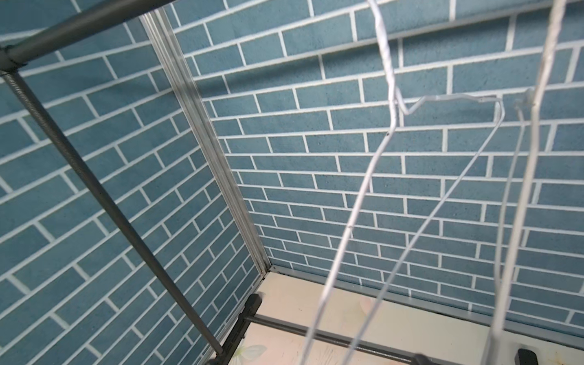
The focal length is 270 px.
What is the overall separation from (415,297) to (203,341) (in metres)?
0.530

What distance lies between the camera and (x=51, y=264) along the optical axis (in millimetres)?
433

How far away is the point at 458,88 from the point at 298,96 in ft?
0.833

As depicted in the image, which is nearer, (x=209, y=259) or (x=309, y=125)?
(x=309, y=125)

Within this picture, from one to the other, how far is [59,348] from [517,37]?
76.5cm

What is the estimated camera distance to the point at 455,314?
54.5 centimetres

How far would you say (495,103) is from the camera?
36.7 centimetres

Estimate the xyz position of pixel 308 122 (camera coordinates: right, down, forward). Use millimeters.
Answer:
(34, -101, 522)

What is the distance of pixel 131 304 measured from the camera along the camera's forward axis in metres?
0.528

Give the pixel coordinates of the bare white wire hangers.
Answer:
[358, 194]

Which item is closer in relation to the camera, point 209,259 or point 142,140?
point 142,140

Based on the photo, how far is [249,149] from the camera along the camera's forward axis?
63.4 cm

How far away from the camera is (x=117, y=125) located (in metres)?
0.513

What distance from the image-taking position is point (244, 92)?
56.1 cm

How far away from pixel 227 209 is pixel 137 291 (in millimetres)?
267

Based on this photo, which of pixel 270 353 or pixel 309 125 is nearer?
pixel 309 125

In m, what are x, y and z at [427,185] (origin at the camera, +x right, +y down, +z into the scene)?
(0.237, 0.006, 0.465)

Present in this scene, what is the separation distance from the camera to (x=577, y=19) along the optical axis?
11.70 inches
